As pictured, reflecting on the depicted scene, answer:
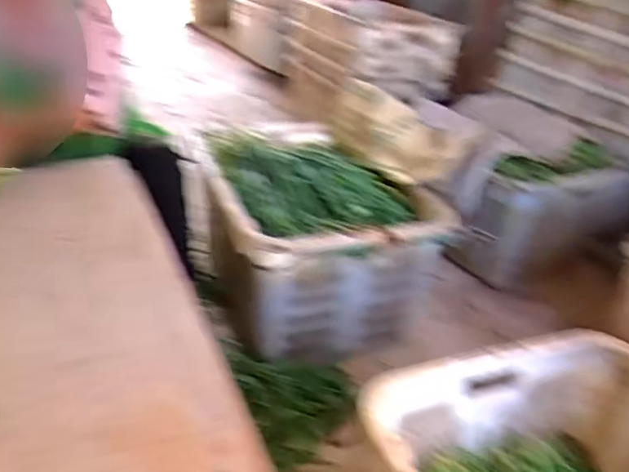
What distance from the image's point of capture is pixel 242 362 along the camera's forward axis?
46.07 inches

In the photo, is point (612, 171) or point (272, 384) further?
point (612, 171)

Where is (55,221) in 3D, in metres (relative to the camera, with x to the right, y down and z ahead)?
(-0.402, -0.022, 0.851)

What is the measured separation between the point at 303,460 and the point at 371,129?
2.543ft

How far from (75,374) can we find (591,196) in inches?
49.72

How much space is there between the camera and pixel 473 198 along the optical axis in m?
1.47

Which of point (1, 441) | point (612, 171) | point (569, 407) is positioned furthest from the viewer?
point (612, 171)

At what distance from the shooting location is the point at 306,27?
222.3 cm

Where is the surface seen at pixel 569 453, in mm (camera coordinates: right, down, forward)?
(395, 337, 841)

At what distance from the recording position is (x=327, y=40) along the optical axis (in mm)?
2100

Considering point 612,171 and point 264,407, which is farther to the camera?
point 612,171

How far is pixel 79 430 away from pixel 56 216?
1.347 feet

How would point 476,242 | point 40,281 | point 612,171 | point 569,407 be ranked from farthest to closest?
1. point 476,242
2. point 612,171
3. point 569,407
4. point 40,281

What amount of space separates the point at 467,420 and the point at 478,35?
1.52 m

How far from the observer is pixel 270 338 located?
1.14 meters

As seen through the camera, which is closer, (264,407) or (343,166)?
(264,407)

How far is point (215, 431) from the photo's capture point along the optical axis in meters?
0.57

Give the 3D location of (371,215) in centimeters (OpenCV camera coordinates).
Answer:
(12.2, -4.4, 116.2)

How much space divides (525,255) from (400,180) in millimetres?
422

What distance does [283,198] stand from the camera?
3.927ft

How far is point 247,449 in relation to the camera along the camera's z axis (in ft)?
1.82

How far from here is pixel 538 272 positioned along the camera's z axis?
5.514 ft

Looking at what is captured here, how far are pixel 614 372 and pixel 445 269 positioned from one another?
835mm
